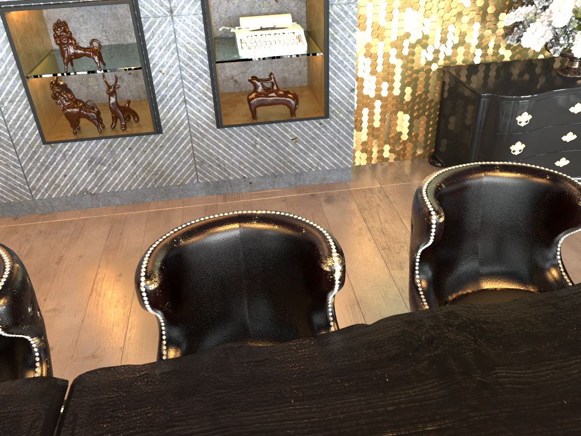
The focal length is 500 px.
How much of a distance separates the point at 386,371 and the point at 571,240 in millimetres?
2400

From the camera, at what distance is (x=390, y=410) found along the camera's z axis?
39.6 inches

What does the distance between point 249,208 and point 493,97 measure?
1.70 m

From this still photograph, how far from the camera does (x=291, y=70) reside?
379 centimetres

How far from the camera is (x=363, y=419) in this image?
0.99m

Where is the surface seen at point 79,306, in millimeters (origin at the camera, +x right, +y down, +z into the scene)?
(-1122, 498, 2670)

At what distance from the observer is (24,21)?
302 centimetres

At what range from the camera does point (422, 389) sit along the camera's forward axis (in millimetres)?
1047

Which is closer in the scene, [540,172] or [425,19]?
[540,172]

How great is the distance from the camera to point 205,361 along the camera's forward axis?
3.71 ft

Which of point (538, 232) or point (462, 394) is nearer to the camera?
point (462, 394)

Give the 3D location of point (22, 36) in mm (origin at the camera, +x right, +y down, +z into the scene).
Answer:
(-1578, -1041, 2962)

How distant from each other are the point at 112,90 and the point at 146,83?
0.25 metres

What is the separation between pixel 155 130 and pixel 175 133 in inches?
5.5

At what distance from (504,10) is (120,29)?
265 cm

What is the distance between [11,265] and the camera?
1.18m

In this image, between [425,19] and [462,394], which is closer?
[462,394]

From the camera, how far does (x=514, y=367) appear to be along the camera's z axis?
3.56ft

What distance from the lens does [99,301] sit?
8.85ft

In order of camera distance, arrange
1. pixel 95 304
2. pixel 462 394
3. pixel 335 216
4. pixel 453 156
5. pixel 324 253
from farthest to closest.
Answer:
pixel 453 156 → pixel 335 216 → pixel 95 304 → pixel 324 253 → pixel 462 394

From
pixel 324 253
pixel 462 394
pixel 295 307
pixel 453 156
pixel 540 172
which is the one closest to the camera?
pixel 462 394

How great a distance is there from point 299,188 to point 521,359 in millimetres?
2638

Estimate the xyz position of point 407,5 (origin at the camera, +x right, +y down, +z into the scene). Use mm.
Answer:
(780, -1376, 3348)
